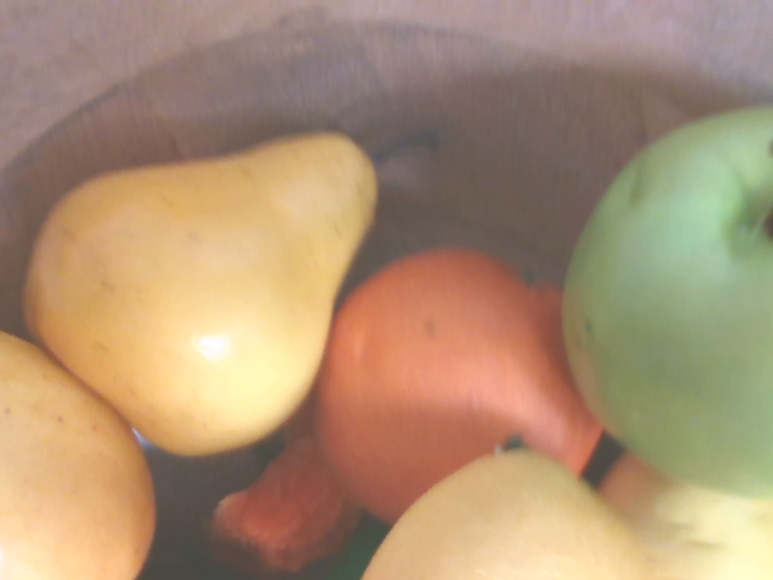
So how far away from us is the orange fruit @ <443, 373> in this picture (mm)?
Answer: 203 mm, roughly.
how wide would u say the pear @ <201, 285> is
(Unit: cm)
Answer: Looks like 7.1 cm.
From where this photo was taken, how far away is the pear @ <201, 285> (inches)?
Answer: Depth: 7.5 in.
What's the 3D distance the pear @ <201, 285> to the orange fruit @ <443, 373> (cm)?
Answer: Best guess: 5.8 cm.
